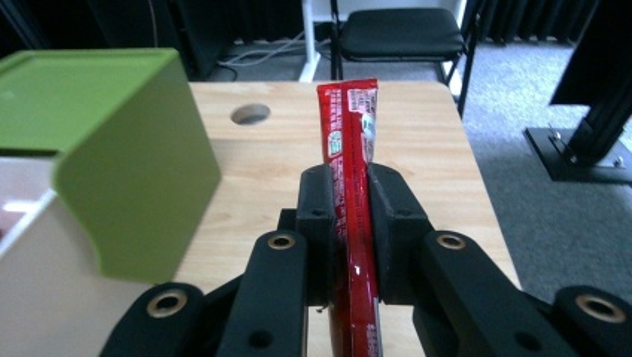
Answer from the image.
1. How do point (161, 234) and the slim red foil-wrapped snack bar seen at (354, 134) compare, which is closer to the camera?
The slim red foil-wrapped snack bar seen at (354, 134).
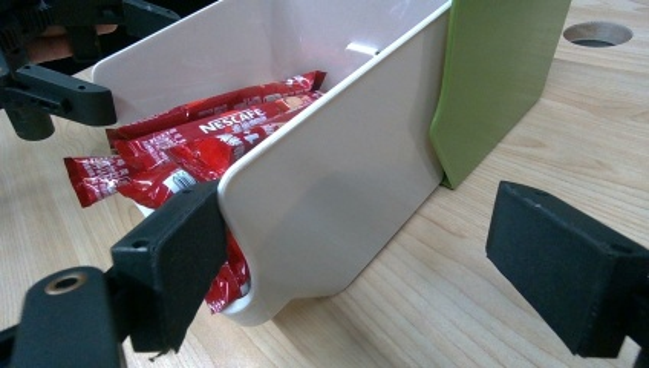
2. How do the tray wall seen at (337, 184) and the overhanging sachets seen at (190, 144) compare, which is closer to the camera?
The tray wall.
